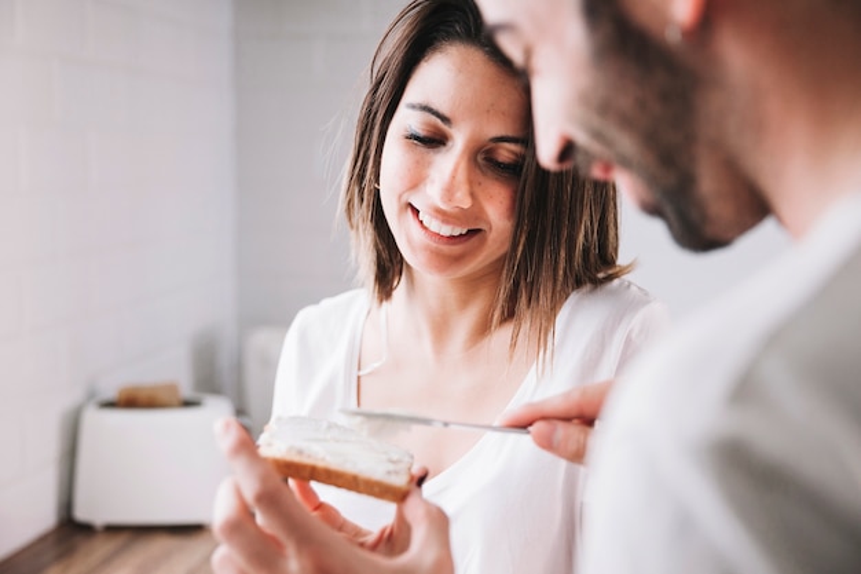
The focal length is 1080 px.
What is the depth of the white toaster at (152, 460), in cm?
201.0
